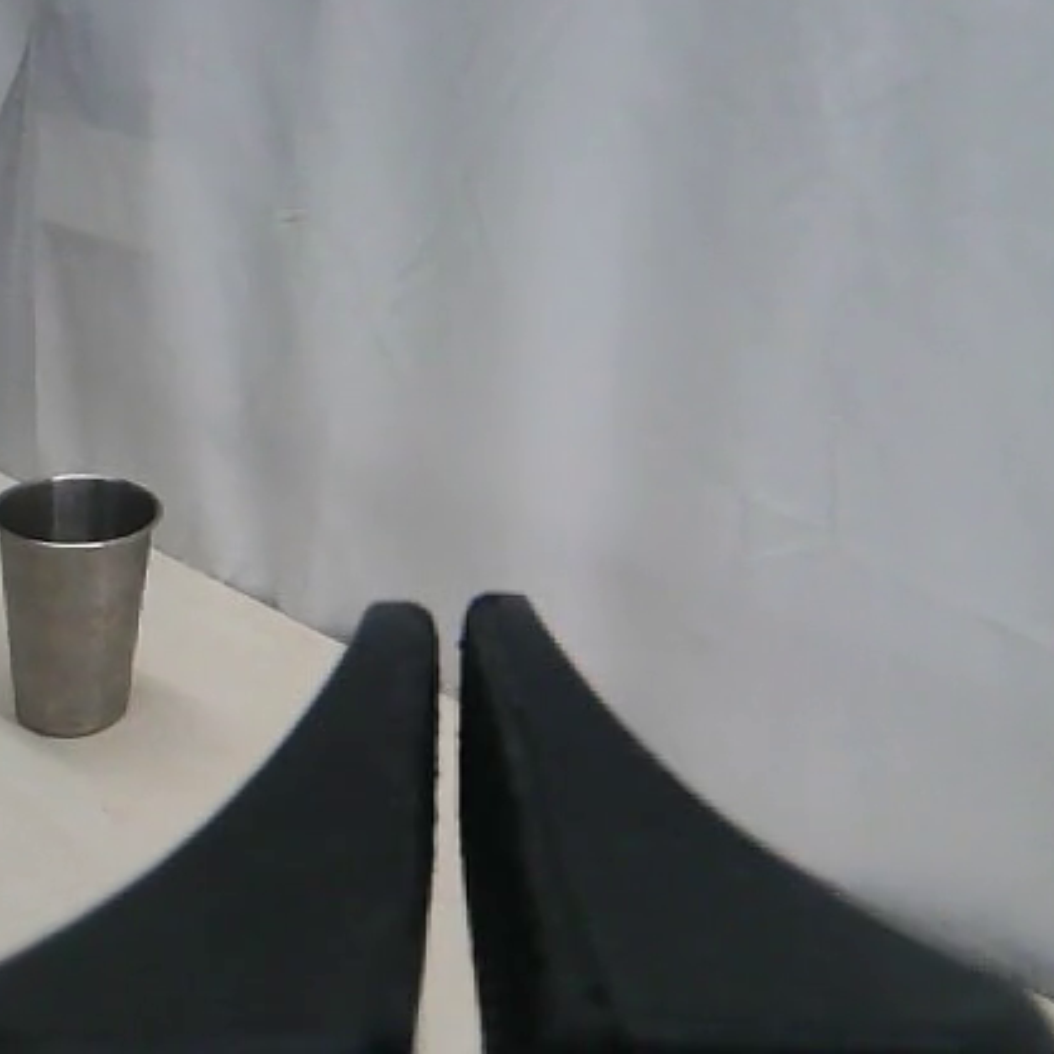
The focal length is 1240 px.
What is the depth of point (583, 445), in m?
0.677
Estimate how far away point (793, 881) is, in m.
0.068
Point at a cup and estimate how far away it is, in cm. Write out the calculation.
Location: (71, 530)
Opposite edges: (69, 474), (105, 727)
Apparent size = √((105 − 69)² + (727 − 474)²) = 256 px
Physical size ≈ 14.1 cm
Distance from the camera = focal length × physical size ÷ apparent size = 1240 × 14.1 ÷ 256 = 68.3 cm
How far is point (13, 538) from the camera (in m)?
0.646
